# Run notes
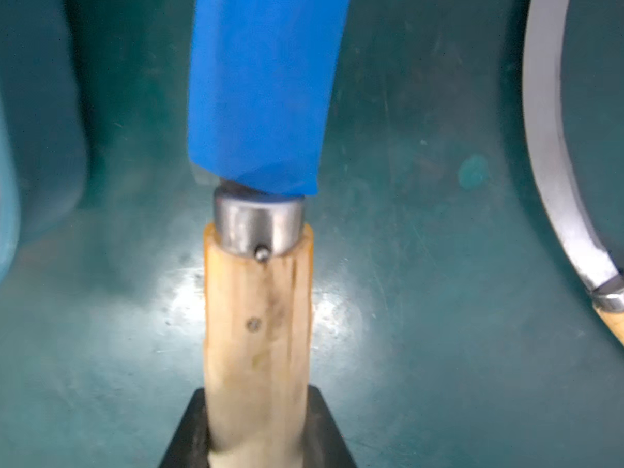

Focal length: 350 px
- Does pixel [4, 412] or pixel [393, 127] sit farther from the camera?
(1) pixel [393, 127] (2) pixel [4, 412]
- 2
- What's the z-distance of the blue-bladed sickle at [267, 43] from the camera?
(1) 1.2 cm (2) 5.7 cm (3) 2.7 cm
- 2
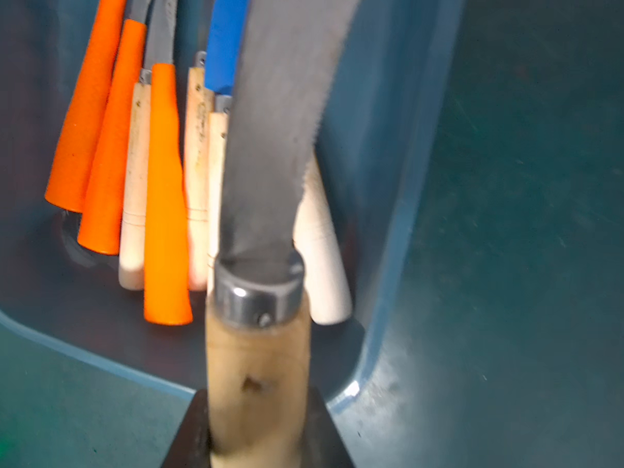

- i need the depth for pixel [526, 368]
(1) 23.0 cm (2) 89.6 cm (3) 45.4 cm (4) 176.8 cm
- 1
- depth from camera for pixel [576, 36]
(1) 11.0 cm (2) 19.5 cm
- 2
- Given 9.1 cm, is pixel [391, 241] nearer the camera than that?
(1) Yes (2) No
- 2
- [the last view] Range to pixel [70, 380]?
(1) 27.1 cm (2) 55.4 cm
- 1
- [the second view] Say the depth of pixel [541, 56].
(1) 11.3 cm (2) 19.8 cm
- 2
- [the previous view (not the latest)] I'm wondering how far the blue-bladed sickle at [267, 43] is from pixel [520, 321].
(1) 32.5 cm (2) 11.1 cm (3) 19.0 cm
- 3
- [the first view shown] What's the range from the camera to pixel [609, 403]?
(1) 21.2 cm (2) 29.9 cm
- 1
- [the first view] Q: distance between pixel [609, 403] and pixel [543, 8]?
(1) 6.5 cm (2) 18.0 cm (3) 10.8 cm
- 2
